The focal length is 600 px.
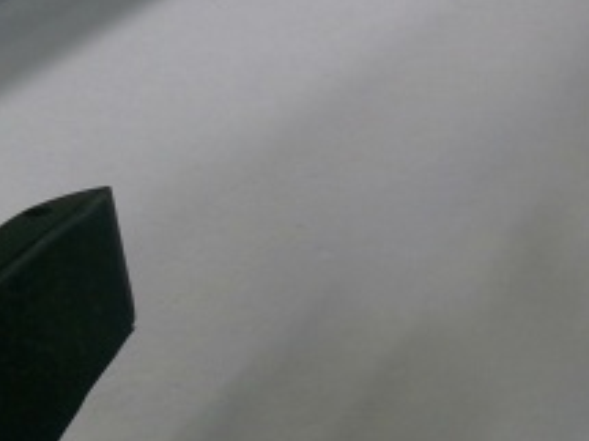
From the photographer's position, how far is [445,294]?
0.137 m

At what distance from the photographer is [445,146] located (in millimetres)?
158

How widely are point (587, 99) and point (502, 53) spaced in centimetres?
2.9

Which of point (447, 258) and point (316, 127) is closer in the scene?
point (447, 258)

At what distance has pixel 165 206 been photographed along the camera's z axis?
0.519ft

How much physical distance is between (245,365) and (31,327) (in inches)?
2.61

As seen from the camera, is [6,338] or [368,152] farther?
[368,152]

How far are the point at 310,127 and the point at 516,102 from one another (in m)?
0.059

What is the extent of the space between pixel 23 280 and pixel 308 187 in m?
0.091

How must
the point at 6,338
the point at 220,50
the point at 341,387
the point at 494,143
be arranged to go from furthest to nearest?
the point at 220,50 → the point at 494,143 → the point at 341,387 → the point at 6,338

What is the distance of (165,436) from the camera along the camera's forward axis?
0.423ft

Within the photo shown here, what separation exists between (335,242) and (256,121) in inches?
1.75

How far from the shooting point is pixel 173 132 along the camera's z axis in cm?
17.0

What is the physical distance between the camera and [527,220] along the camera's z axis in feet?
0.472

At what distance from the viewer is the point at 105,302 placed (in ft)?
0.293

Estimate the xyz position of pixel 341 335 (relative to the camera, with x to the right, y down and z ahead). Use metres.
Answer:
(0.011, 0.026, 0.135)

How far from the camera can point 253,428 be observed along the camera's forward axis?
5.01 inches

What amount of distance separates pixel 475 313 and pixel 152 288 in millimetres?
76

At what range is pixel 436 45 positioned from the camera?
0.579 feet

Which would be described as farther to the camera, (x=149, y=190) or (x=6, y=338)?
(x=149, y=190)

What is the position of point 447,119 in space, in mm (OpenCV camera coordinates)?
(43, -28, 162)

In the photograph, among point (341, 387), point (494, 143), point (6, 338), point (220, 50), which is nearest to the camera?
point (6, 338)

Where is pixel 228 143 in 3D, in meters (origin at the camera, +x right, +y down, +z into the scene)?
(-0.017, -0.021, 0.166)
